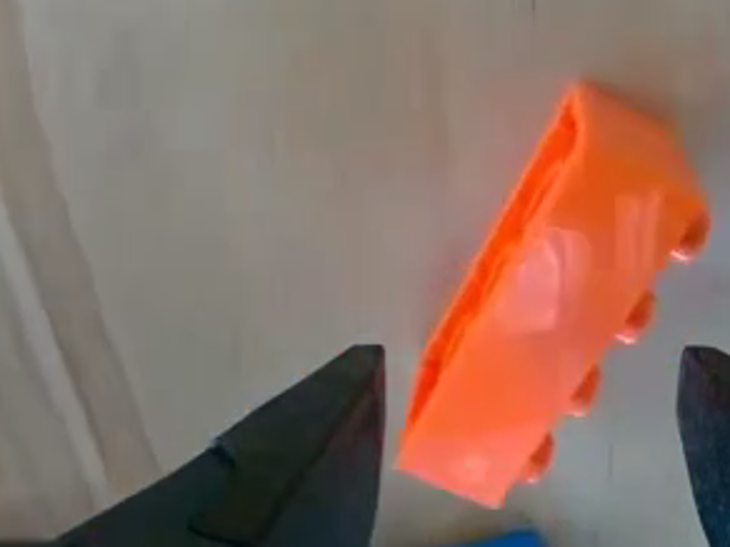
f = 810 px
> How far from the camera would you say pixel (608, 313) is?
10.9 cm
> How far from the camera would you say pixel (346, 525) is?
8.7 cm
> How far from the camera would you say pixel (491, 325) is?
11.4 cm
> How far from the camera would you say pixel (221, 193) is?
15.3 cm
